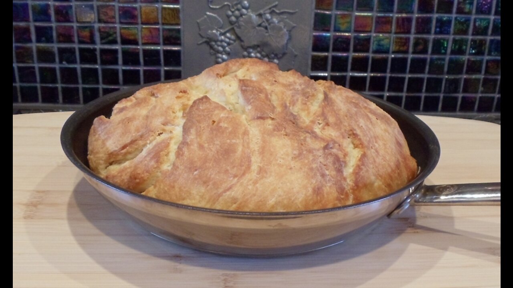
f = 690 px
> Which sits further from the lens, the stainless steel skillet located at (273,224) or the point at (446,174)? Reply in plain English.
Comparing the point at (446,174) with the stainless steel skillet located at (273,224), the object at greater depth is the point at (446,174).
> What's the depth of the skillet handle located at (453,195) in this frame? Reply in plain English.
The camera sees the skillet handle located at (453,195) at a depth of 0.54 metres.
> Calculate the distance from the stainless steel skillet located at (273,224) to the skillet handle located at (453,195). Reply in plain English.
distance from the stainless steel skillet located at (273,224) to the skillet handle located at (453,195) is roughly 0.16 metres
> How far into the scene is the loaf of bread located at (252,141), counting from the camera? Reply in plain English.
The distance between the lens and the loaf of bread located at (252,141) is 0.53 metres.
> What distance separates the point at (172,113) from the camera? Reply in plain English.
In this image, the depth of the point at (172,113) is roughly 0.57 metres.
